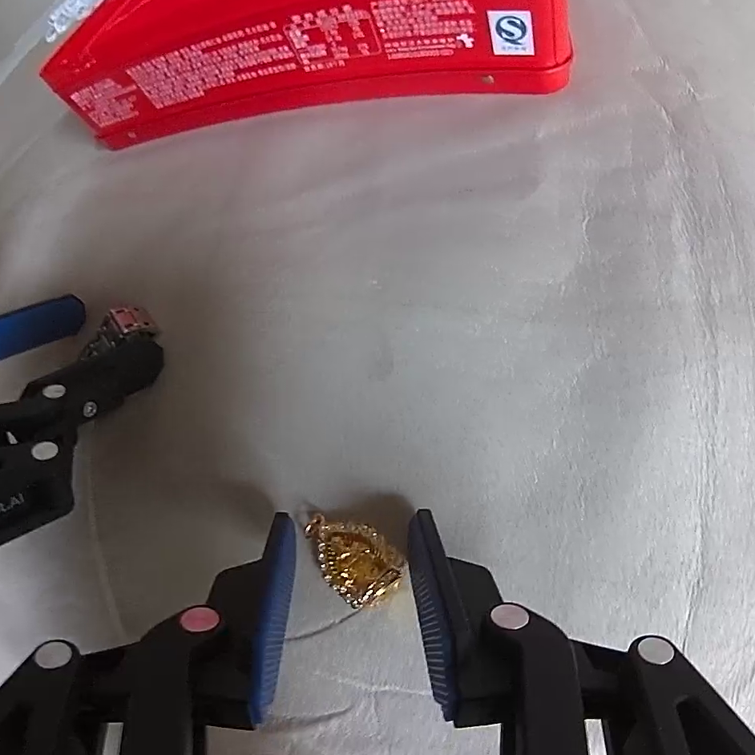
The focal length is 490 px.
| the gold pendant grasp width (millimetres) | 19 |
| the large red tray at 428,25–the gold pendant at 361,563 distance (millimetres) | 177 |
